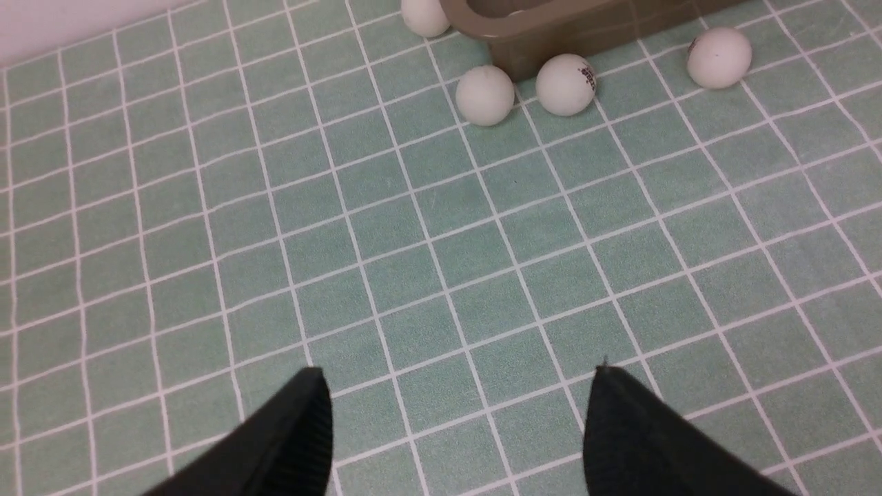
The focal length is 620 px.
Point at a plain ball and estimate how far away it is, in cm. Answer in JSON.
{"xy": [721, 52], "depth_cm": 39.5}
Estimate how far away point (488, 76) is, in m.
0.41
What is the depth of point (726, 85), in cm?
41.1
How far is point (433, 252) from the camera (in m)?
0.40
